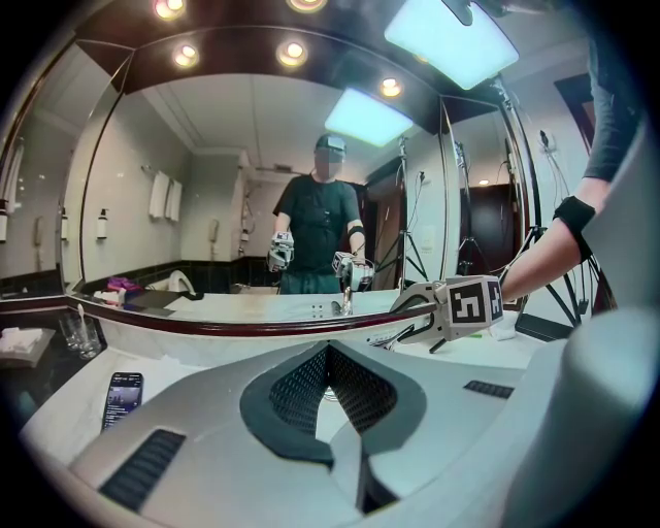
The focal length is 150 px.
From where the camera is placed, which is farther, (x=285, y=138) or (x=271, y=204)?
(x=271, y=204)

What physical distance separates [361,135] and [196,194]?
174.3 centimetres

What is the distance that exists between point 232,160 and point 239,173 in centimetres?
18.2

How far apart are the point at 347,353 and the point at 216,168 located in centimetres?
213.7

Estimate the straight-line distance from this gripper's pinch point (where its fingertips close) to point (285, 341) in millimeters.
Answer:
289

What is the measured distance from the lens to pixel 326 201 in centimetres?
95.5

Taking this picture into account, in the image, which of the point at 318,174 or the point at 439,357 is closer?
the point at 439,357

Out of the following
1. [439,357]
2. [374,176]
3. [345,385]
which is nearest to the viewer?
[345,385]

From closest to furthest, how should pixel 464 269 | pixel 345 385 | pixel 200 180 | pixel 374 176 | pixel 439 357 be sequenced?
pixel 345 385
pixel 439 357
pixel 464 269
pixel 200 180
pixel 374 176

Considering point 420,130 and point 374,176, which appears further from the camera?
point 374,176

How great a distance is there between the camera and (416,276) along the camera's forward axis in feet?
3.451

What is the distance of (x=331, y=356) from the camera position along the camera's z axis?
98mm

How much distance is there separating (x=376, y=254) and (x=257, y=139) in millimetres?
2116

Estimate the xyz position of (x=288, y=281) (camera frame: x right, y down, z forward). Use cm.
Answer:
(-25.8, 11.9, 98.2)

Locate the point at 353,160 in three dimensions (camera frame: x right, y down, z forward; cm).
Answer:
(32.7, -134.3, 181.0)

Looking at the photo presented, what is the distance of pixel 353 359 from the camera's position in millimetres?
80

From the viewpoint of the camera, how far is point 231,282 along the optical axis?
1.651 meters

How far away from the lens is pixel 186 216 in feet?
4.276

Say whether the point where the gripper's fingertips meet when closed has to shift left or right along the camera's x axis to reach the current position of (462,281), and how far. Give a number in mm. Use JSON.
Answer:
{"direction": "right", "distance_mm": 177}

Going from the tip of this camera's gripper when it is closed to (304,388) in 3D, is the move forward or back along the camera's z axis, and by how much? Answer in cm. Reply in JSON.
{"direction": "back", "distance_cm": 3.4}

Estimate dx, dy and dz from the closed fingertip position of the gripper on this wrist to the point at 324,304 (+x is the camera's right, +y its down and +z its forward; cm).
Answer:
(-3.0, 18.3, 74.2)

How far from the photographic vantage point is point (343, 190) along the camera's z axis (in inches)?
38.65

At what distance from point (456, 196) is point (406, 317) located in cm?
87.8

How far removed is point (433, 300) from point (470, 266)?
0.889 m

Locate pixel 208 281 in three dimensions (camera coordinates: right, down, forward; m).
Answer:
(-1.348, 0.209, 1.500)

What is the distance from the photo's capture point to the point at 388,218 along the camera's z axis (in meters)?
1.963

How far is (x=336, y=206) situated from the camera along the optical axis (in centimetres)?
97.6
